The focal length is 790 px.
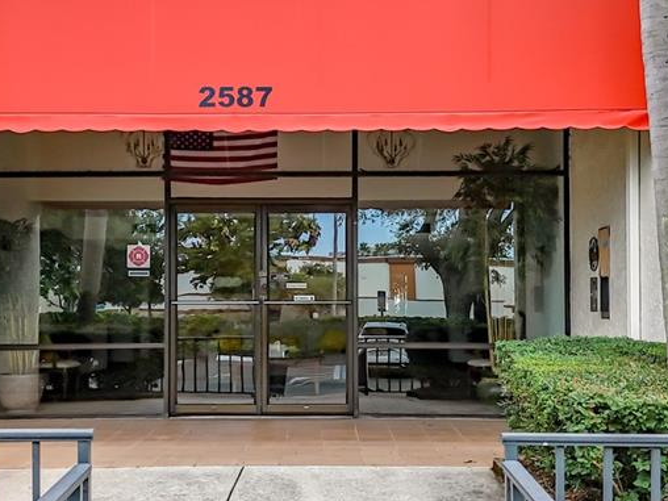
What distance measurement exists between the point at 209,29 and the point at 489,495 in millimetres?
4516

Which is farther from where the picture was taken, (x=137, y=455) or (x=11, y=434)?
(x=137, y=455)

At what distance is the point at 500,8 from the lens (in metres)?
6.88

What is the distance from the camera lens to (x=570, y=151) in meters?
9.32

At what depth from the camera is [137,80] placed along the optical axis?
6914 mm

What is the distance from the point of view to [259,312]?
947cm

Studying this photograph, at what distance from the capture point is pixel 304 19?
6.95m

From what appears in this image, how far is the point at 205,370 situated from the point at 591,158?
508cm

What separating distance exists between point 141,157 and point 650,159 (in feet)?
18.5

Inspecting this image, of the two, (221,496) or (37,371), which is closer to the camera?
(221,496)

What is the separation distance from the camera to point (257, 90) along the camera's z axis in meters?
6.91

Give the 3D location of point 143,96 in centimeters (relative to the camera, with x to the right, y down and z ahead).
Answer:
(-166, -135, 690)

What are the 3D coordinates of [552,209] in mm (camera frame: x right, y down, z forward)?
(2594, -484, 9414)

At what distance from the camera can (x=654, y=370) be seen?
550cm

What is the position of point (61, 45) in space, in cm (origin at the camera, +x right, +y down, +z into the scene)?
(-239, -180, 689)

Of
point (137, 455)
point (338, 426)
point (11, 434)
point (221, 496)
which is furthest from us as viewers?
point (338, 426)

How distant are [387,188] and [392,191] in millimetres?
71

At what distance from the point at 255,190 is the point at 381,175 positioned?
152 centimetres

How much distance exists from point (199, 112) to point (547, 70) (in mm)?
3046

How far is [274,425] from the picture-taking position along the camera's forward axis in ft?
29.0

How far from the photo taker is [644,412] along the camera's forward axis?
14.8 feet

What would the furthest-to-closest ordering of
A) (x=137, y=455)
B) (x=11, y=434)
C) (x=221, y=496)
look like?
(x=137, y=455)
(x=221, y=496)
(x=11, y=434)

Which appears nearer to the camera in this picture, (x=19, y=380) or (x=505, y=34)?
(x=505, y=34)
